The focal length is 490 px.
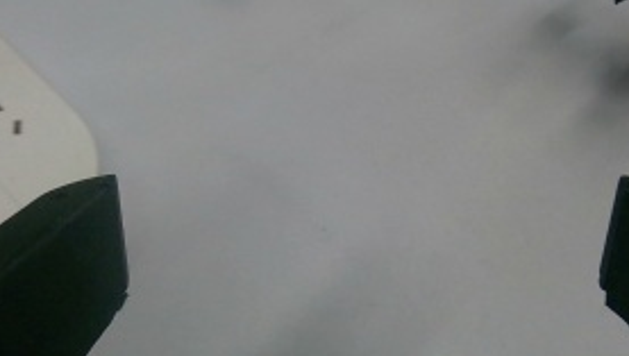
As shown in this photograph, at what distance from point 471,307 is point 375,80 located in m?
0.146

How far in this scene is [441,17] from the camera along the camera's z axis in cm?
36.2

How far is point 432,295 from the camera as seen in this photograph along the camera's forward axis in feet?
0.716

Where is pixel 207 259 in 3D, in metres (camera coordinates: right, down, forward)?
(-0.044, 0.034, 0.205)

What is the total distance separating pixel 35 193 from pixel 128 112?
83mm

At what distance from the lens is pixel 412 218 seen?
24.2 cm

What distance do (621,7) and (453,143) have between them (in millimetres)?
294

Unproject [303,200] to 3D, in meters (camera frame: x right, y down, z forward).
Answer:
(-0.005, 0.011, 0.234)

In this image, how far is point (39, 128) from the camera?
0.184m

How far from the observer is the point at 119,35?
0.272 m

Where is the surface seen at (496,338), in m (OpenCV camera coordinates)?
(0.078, 0.069, 0.213)

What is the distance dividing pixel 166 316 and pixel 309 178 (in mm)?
93

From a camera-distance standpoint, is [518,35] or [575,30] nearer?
[518,35]

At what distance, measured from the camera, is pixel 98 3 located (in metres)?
0.283

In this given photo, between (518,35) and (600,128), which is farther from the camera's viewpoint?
(518,35)

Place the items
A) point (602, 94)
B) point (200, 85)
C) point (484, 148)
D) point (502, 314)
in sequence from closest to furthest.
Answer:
point (502, 314) → point (200, 85) → point (484, 148) → point (602, 94)

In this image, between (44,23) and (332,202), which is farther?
(44,23)

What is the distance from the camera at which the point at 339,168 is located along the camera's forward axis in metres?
0.251

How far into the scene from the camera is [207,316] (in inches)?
7.51

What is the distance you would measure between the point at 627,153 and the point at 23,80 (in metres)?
0.341

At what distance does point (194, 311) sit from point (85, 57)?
0.151 m

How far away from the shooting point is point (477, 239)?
0.799 ft

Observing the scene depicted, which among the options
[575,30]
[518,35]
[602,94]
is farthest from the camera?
[575,30]
